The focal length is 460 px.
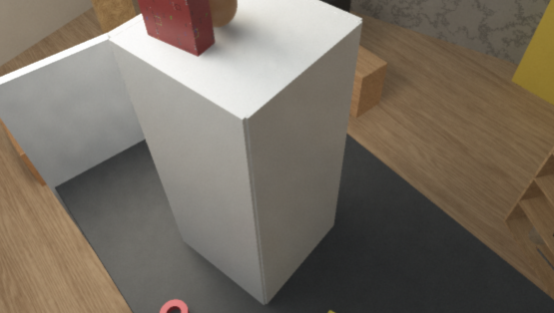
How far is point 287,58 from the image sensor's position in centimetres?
62.1

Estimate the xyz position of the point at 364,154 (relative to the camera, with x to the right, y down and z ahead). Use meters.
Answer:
(0.246, -0.007, 1.264)

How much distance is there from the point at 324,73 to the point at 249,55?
0.114 m

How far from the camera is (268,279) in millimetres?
920

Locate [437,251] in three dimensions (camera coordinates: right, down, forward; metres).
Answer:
(0.381, 0.225, 1.068)

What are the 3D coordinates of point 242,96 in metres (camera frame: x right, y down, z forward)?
(-0.044, -0.076, 0.575)

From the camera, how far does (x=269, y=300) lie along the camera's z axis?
998mm

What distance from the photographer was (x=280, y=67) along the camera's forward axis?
1.997 ft

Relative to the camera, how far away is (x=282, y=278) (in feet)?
3.281

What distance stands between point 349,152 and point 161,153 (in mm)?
613

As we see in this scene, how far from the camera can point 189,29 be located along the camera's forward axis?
0.595m

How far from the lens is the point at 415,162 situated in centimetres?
234.2

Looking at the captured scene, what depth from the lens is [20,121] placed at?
1.040 metres

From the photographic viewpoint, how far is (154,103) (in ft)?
2.273
